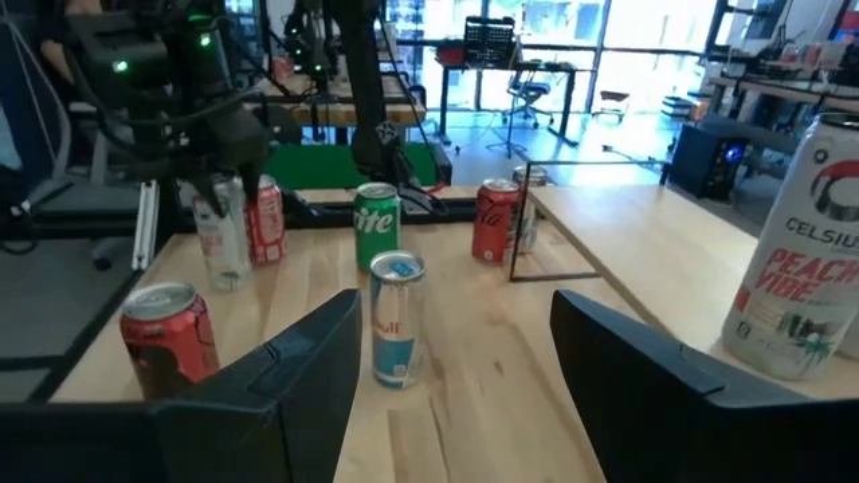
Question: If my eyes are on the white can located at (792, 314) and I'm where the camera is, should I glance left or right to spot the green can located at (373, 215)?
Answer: left

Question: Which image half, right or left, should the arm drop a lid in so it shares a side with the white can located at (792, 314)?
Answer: right

